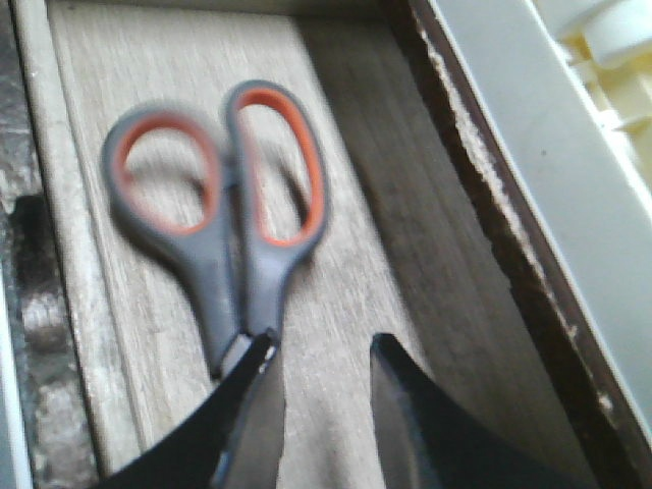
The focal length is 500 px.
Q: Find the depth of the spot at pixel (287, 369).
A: It's roughly 18.1cm from the lens.
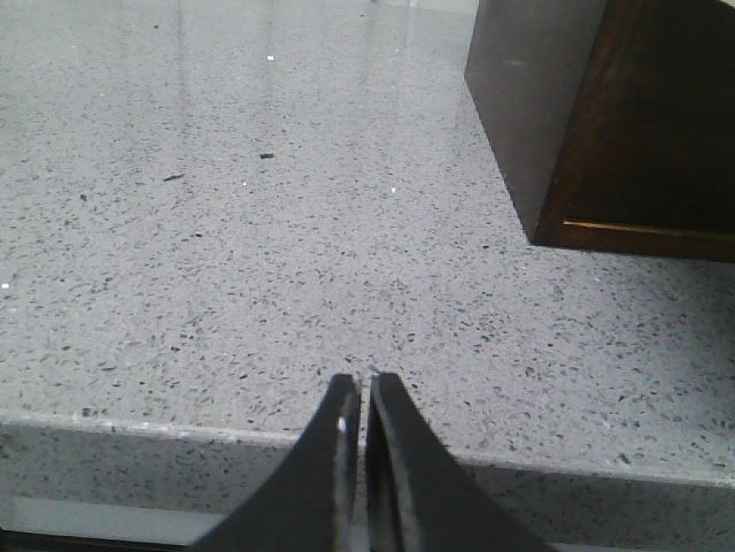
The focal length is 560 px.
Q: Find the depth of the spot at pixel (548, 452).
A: It's roughly 17.1cm from the lens.
